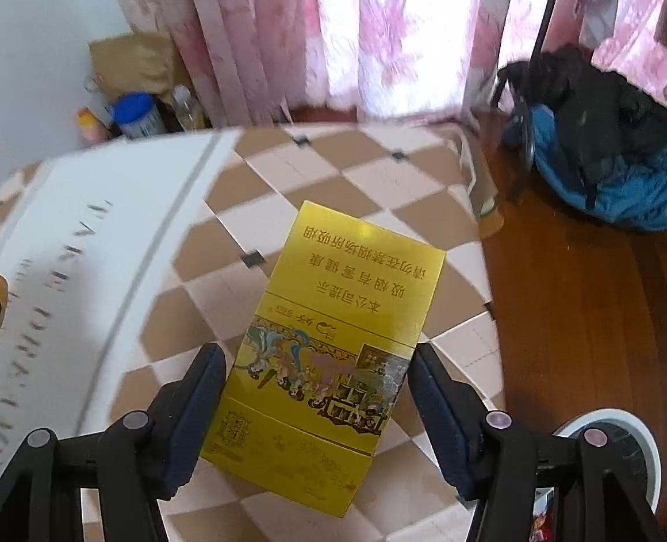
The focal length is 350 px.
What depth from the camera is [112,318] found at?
8.61 inches

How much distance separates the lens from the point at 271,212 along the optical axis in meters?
0.255

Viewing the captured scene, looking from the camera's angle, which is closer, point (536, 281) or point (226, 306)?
point (226, 306)

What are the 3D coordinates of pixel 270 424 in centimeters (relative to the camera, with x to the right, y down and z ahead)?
(-1.8, 4.6, 9.9)

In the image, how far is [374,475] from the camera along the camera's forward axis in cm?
16.9

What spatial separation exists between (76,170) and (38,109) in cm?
63.1

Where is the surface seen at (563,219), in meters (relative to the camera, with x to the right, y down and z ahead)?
(0.587, -0.124, 0.763)

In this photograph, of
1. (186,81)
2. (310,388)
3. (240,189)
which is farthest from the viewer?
(186,81)

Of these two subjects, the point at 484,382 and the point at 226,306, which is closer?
the point at 484,382

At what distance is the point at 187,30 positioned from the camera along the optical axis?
1.991ft

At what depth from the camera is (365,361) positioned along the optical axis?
0.103 metres

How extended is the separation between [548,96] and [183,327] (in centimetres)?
90.8

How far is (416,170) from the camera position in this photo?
270mm

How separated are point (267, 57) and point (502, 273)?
2.383 feet

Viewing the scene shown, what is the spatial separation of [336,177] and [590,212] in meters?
0.750

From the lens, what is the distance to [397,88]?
0.792 metres

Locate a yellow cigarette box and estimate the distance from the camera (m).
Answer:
(325,351), 0.105 m

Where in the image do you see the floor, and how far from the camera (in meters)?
(606,316), 0.634 meters

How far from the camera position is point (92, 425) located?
181 mm
